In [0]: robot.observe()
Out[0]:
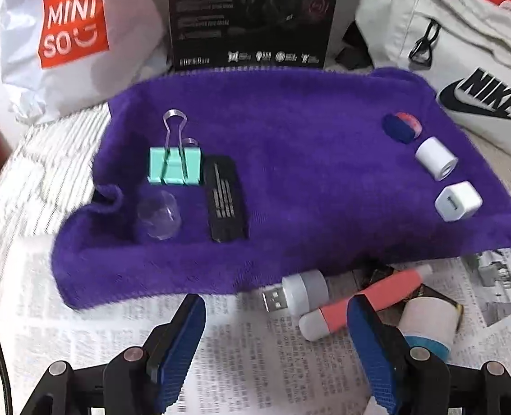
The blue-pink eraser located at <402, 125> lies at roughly 0.239 meters from the camera.
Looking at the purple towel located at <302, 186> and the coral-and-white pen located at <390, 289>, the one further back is the purple towel.
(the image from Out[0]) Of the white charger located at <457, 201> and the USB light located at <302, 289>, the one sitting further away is the white charger.
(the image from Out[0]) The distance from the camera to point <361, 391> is 0.121 meters.
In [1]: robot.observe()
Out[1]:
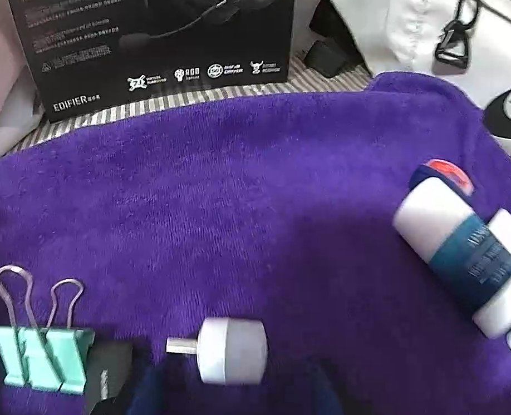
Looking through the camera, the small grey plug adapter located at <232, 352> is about 0.104 meters away.
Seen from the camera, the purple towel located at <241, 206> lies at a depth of 0.177 meters.
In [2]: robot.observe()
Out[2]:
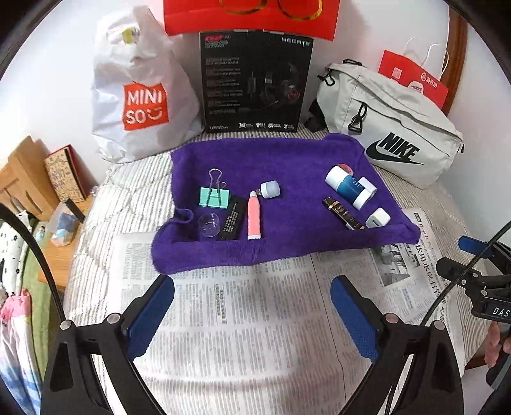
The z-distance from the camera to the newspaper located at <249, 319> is 0.194 meters.
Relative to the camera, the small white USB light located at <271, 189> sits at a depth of 0.274 meters.
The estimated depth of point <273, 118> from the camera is 0.387 meters.
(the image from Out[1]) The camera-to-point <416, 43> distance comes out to 0.217 meters.
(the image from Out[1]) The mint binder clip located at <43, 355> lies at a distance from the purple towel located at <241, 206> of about 0.118 meters.
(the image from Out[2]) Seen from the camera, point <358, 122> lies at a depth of 0.313 meters.
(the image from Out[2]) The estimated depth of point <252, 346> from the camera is 0.175 meters.
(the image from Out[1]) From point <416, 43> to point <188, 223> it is 0.211 meters.
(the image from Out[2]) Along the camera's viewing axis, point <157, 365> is 0.152 meters out.
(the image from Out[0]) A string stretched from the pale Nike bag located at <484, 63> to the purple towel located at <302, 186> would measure 0.295 meters.
